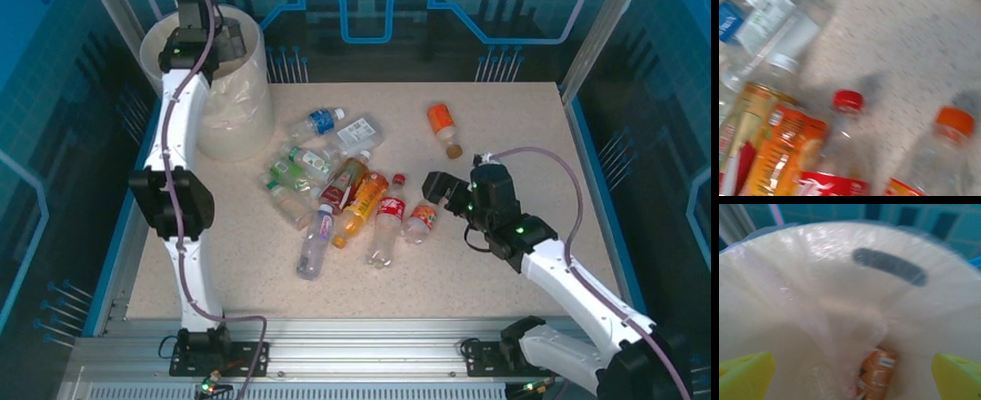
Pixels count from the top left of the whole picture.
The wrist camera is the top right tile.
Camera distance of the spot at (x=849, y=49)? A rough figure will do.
14 inches
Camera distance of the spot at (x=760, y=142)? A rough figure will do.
12 inches
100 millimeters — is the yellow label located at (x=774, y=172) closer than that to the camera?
no
